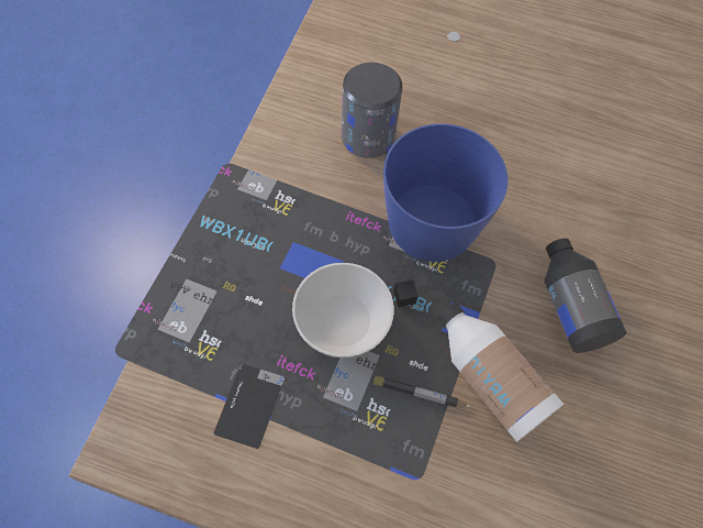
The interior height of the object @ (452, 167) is 10.7 centimeters.
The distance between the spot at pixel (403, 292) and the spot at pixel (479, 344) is 11.8 centimeters.
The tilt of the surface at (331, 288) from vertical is 45°.
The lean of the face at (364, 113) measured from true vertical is 0°.
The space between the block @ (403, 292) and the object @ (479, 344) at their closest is 3.7 centimeters.
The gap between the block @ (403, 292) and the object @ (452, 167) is 3.6 centimeters.
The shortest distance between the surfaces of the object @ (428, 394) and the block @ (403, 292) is 9.2 centimeters.
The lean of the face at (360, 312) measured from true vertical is 90°.
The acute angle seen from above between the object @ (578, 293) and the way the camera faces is 18°.
